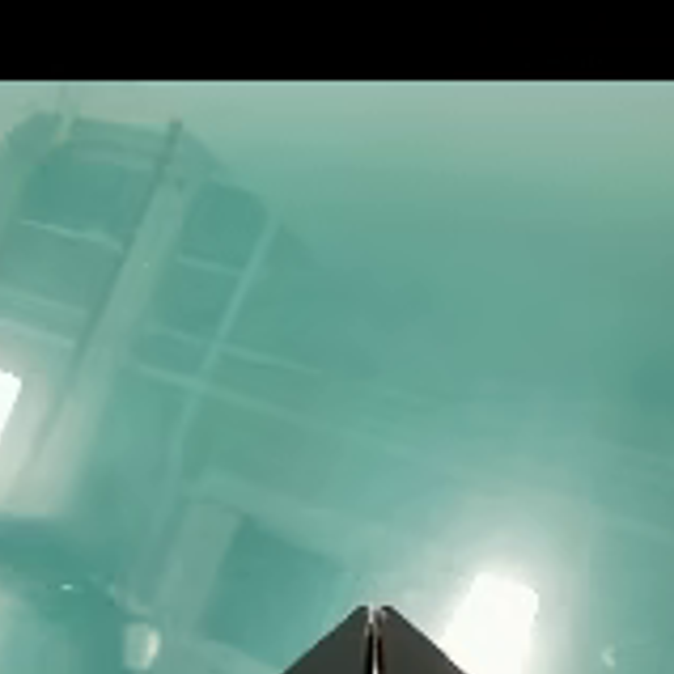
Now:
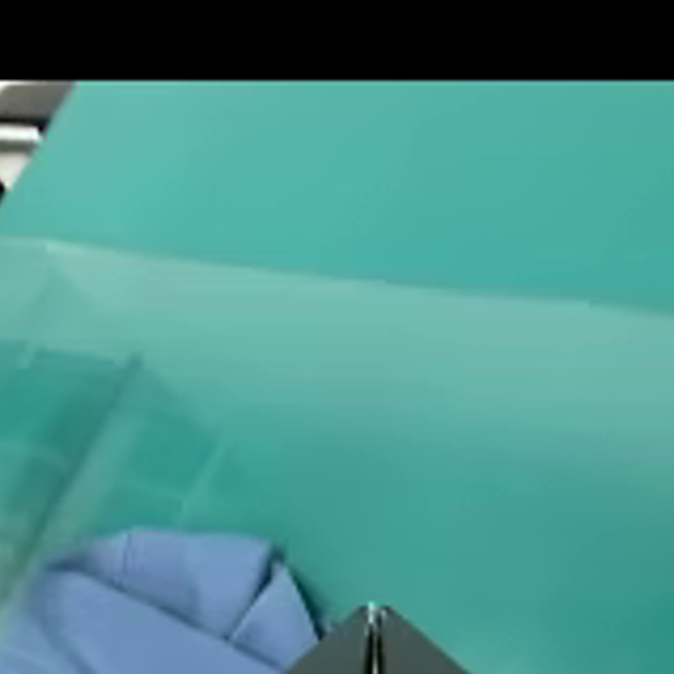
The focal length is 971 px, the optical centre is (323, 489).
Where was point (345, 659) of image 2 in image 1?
on the gripper
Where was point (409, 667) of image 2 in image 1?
on the gripper
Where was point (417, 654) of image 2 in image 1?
on the gripper
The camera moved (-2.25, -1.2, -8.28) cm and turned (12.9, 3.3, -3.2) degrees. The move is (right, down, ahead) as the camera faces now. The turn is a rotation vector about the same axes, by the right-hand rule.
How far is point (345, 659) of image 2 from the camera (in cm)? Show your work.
Match in image 1: it moves with the camera, so can't triangulate
Depth ≈ 14.2 cm
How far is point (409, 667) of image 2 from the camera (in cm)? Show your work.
Match in image 1: it moves with the camera, so can't triangulate
Depth ≈ 13.8 cm
